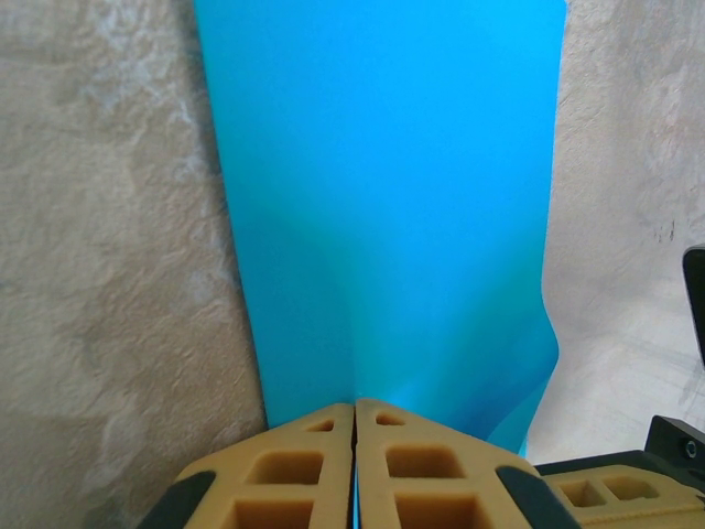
left-right and up-down from the tool axis to the teal paper at (386, 126) (centimeters; use signs: + is left and down): (-1, -6)
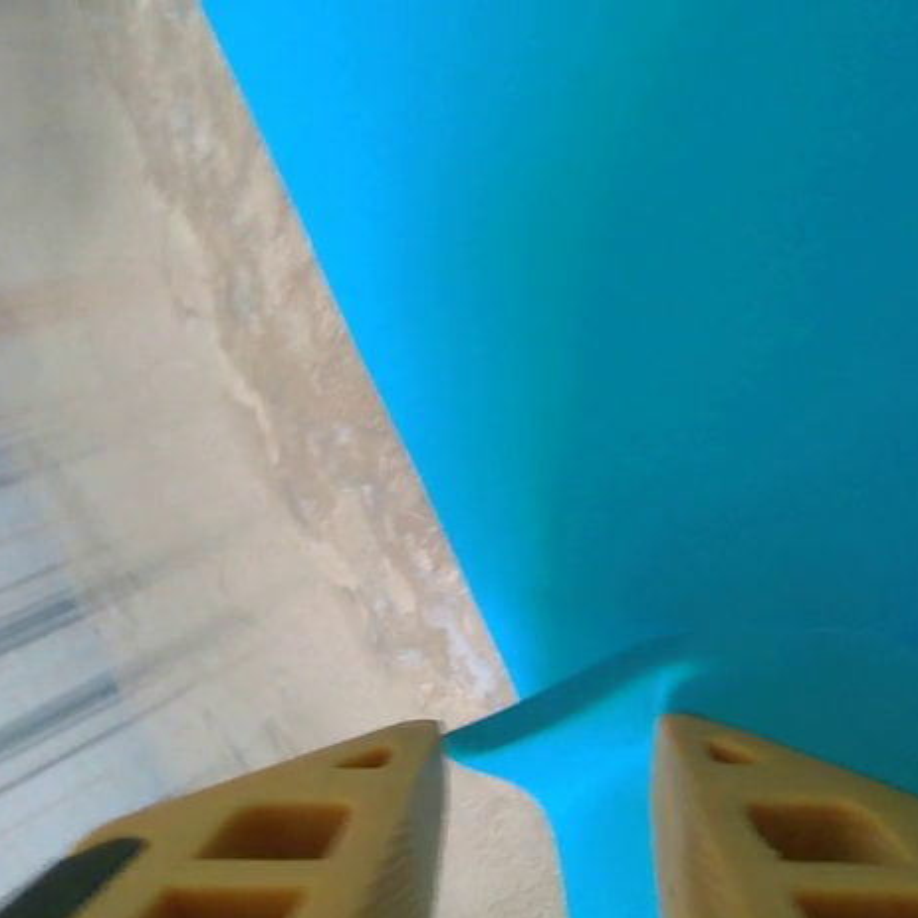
left-right and up-down from the tool axis to the teal sheet at (764, 316) (centimeters; positive means left and down): (-2, -6)
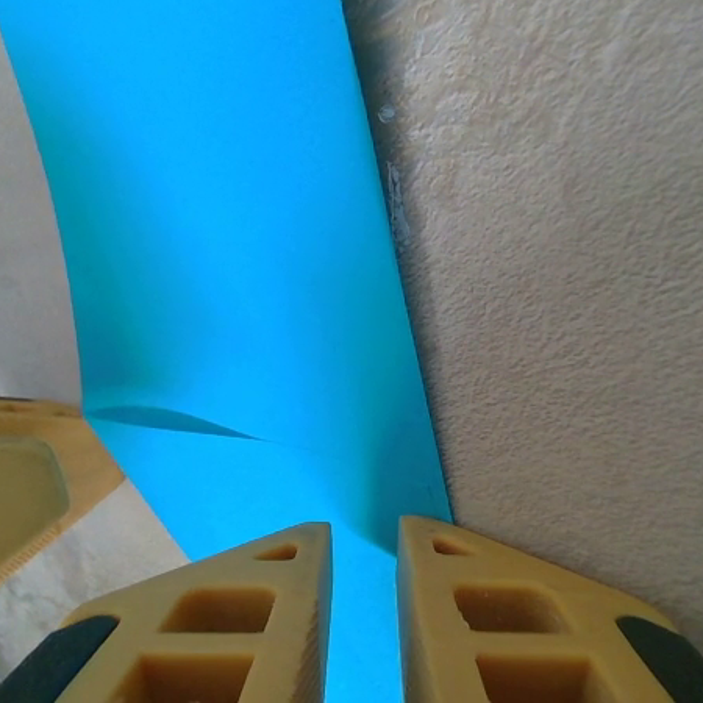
left-right and up-down from the tool axis to the teal paper at (188, 78) (centimeters; use signs: + is left and down): (3, -6)
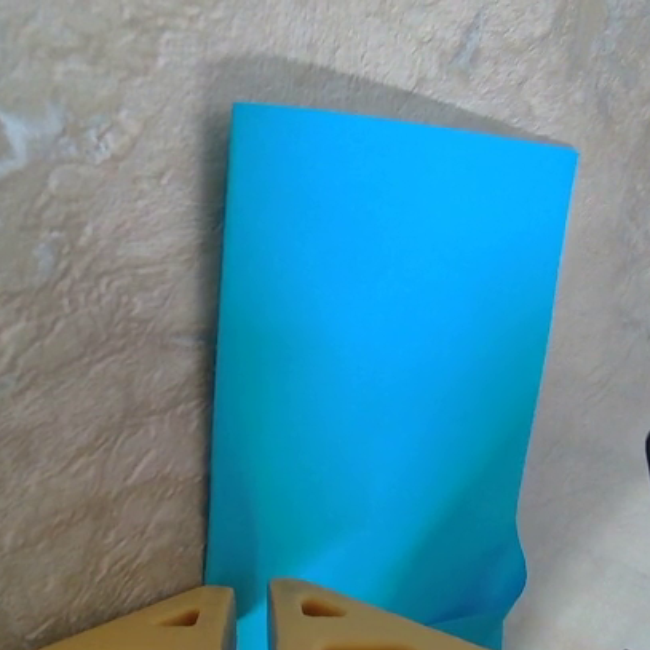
left-right and up-down from the tool axis to the teal paper at (393, 248) (centimeters; positive means left and down): (-2, -5)
